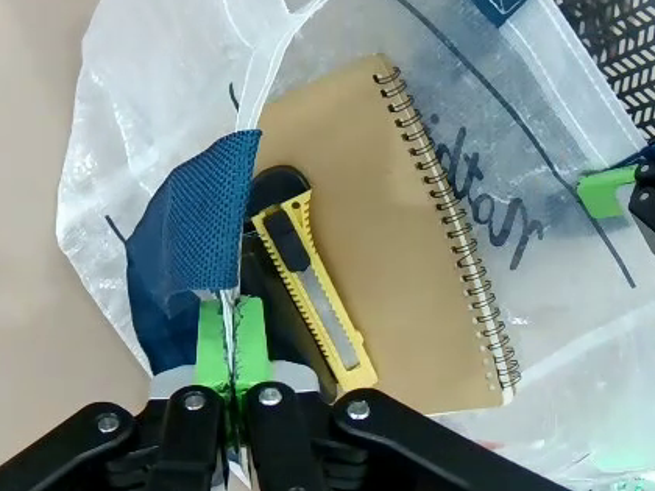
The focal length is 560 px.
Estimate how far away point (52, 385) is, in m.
0.31
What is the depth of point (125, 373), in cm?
32.9
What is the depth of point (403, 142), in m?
0.21
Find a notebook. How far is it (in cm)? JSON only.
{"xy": [393, 239], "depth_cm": 22.5}
